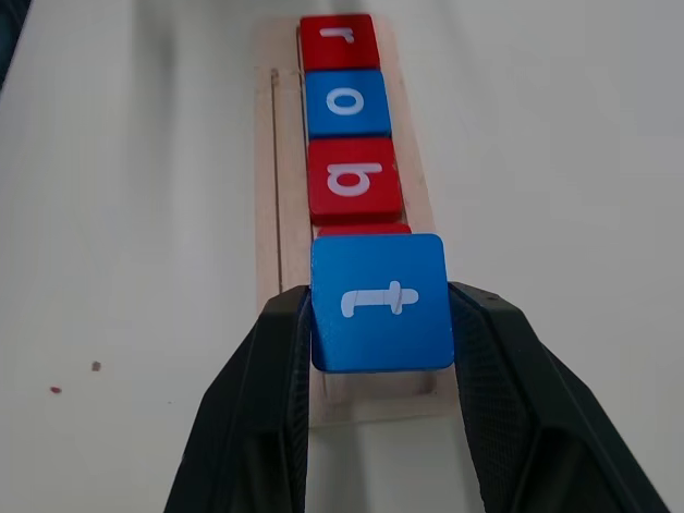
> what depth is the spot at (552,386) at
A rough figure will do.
6 cm
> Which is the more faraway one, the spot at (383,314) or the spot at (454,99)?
The spot at (454,99)
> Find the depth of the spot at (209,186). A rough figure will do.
17 cm
